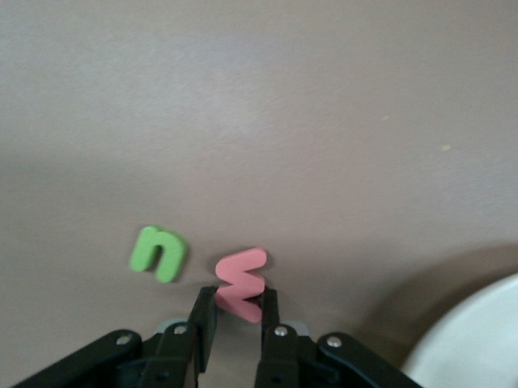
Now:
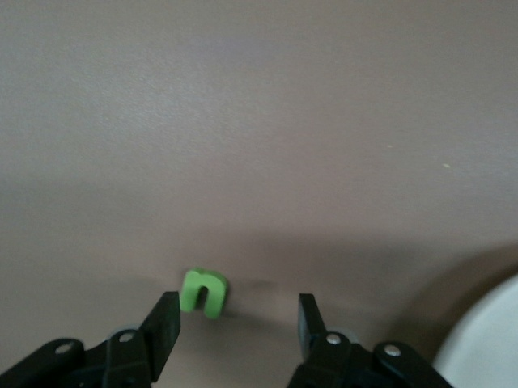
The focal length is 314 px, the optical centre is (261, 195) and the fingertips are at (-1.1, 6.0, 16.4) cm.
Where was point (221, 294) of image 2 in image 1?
[177, 257]
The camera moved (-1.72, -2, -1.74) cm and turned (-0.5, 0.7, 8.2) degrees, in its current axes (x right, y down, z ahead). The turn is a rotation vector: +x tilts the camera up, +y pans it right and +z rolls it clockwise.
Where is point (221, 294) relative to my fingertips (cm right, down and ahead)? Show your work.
Same point in image 1: (177, 257)
Lens distortion: small
Corrected for the turn = (177, 257) rotated by (0.5, -0.7, -8.2) degrees = (183, 266)
Parallax in x = 183 − 221 = -38 px
Pixels from centre = 183 − 261 = -78 px
Depth = (focal length × move right − pixels from centre × move ahead) ÷ parallax = (314 × (-1.72) − (-78) × (-1.74)) ÷ (-38) = (-540.08 − 135.72) ÷ (-38) = -675.8 ÷ (-38) = 17.8 cm
Right of the camera = (x − centre x) × depth ÷ focal length = (221 − 261) × 17.8 ÷ 314 = -2.3 cm
Down from the camera = (y − centre y) × depth ÷ focal length = (294 − 195) × 17.8 ÷ 314 = 5.6 cm
Offset = (right, down, depth) − fingertips = (-2.3, 5.6, 17.8) − (-1.1, 6.0, 16.4) = (-1.2, -0.4, 1.4) cm
Between the fingers? maybe
